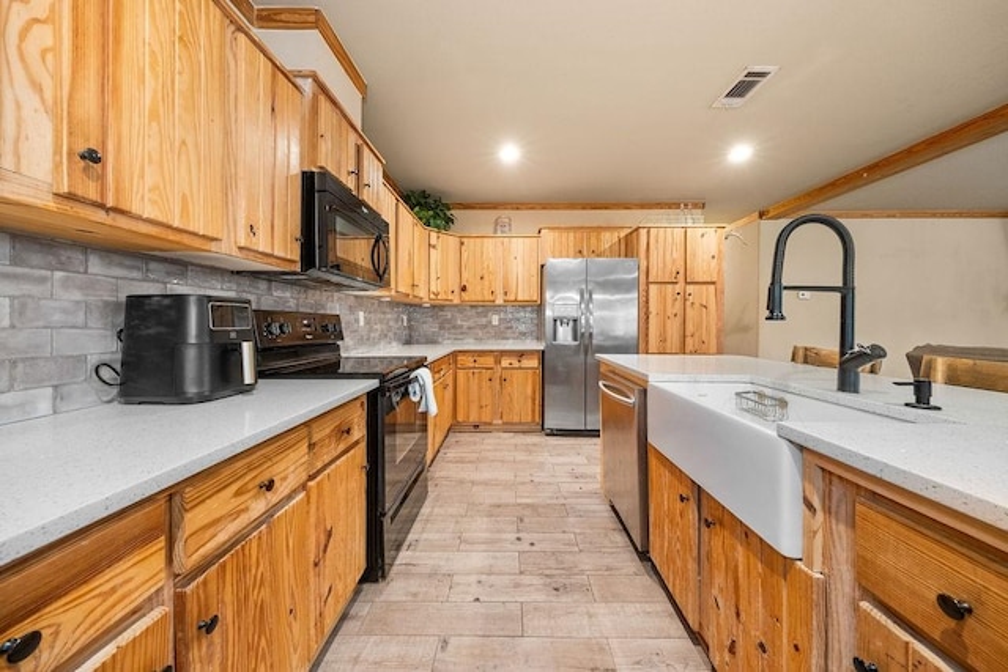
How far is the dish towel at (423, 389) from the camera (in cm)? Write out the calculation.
Endpoints: (422, 366), (431, 417)
True size ~ 28.7 cm
Size in the image = sqrt((431 - 422)**2 + (417 - 366)**2) = 52 px
Focal length ~ 410 px
Distance from the camera = focal length * true size / size in the image = 410 * 28.7 / 52 = 226.3 cm
